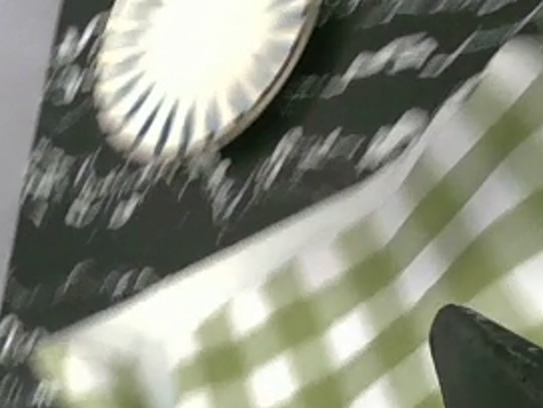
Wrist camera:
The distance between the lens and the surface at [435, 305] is 36.0 cm.
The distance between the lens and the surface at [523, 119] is 36.4 cm.
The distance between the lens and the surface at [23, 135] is 66.3 cm.
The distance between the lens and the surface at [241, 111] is 49.7 cm.
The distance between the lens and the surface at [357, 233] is 42.5 cm.
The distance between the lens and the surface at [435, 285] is 36.6 cm.
